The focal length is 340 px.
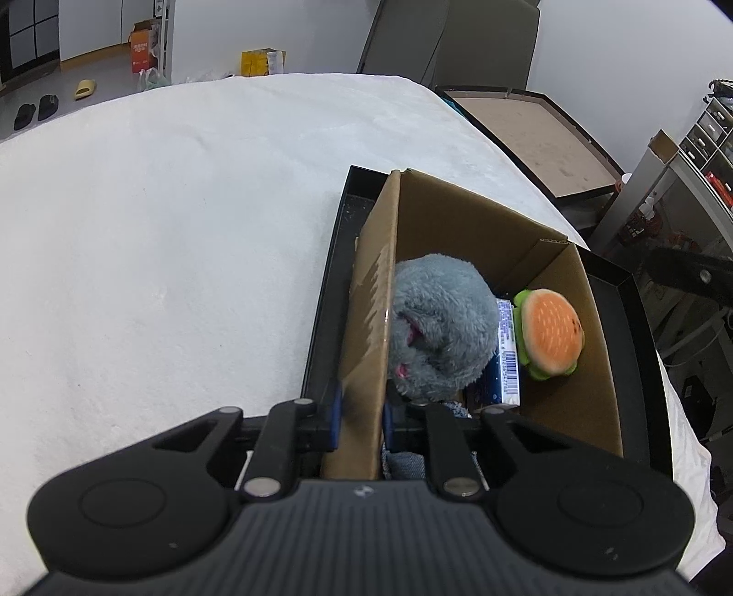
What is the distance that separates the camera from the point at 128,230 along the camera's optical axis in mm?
252

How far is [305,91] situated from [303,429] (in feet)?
1.775

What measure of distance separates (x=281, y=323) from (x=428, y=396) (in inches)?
4.57

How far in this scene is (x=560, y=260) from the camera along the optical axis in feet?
0.780

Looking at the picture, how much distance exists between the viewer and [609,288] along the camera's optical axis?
1.264 feet

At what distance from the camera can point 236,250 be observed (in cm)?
27.0

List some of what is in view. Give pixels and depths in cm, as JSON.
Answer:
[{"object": "fluffy grey plush", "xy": [440, 330], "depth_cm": 17.4}]

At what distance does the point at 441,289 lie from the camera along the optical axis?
171 mm

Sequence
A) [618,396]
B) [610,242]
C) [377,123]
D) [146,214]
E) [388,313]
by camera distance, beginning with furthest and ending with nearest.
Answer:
[610,242] → [377,123] → [618,396] → [146,214] → [388,313]

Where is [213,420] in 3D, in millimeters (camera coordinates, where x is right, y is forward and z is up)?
(-42, 87, -33)

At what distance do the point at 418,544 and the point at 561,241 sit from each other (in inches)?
10.05

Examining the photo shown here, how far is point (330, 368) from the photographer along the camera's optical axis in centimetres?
22.6

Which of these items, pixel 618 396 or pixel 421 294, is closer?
pixel 421 294

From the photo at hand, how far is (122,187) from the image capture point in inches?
10.86

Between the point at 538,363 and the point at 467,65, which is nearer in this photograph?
the point at 538,363

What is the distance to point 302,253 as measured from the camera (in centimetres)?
28.5

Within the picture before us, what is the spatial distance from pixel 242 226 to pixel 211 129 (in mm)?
188

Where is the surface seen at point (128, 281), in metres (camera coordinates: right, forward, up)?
(-0.185, 0.227, 0.018)
